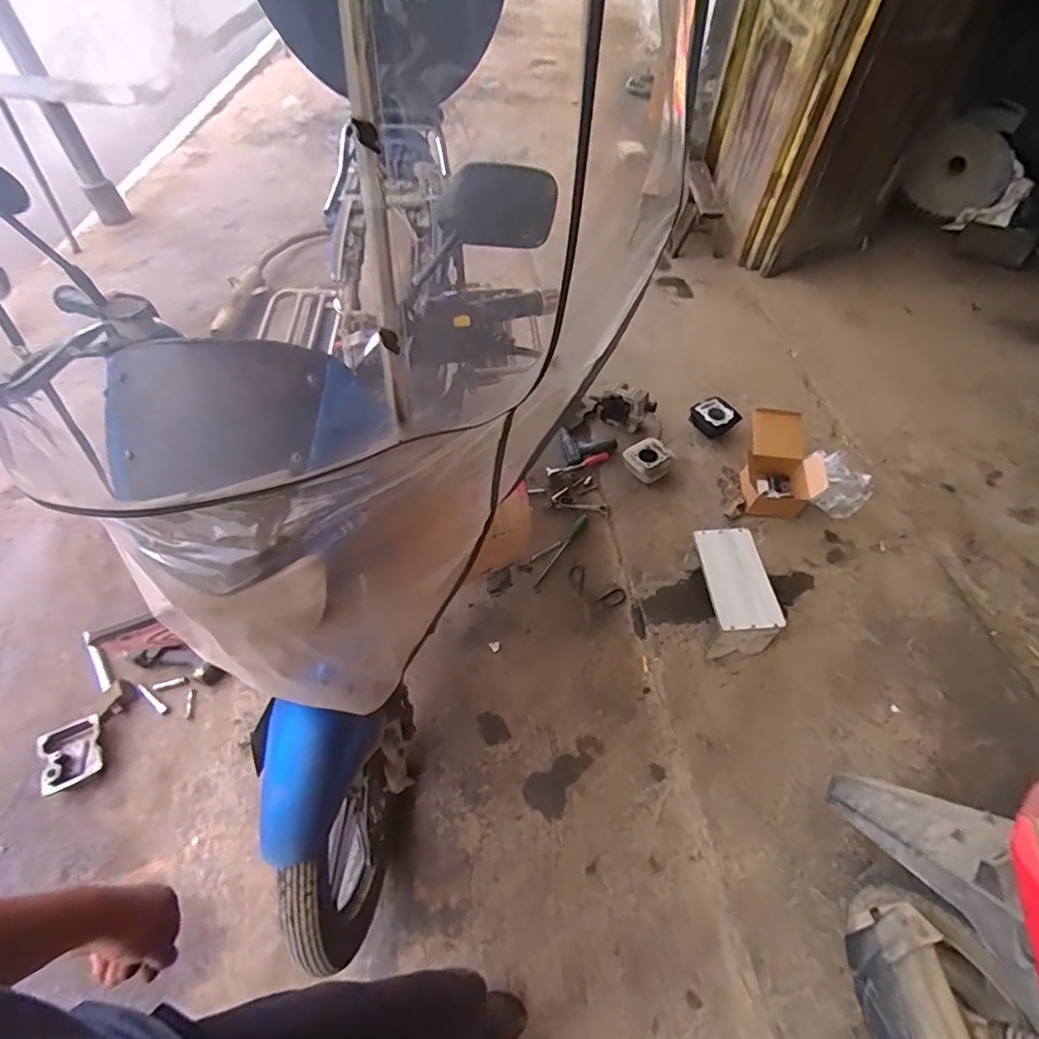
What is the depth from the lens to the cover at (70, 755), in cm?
135.0
